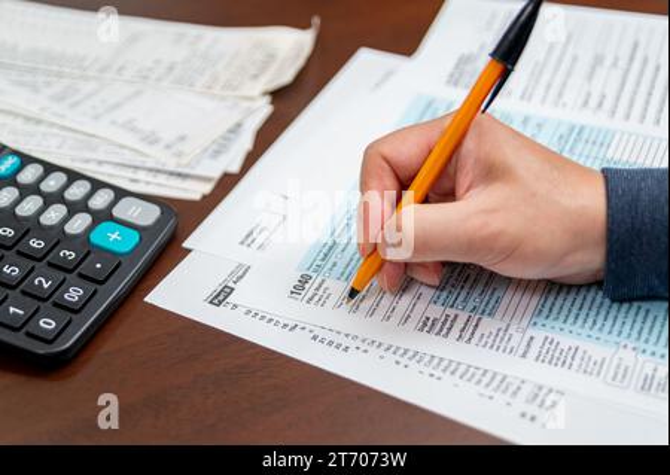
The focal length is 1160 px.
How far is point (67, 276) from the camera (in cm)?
44.9
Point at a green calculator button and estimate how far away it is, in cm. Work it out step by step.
Position in the image: (113, 237)
Edges: (90, 234), (139, 241)
Size in pixels = sqrt((139 - 90)**2 + (241 - 234)**2) = 49 px
Real size ~ 2.0 cm
Distance = focal length * real size / size in pixels = 1160 * 2.0 / 49 = 47.3 cm
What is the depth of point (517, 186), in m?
0.43
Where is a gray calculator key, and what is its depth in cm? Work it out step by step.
Position in the image: (136, 212)
Edges: (113, 209), (160, 215)
Size in pixels = sqrt((160 - 113)**2 + (215 - 209)**2) = 47 px
Real size ~ 1.9 cm
Distance = focal length * real size / size in pixels = 1160 * 1.9 / 47 = 46.9 cm
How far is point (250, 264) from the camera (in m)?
0.47
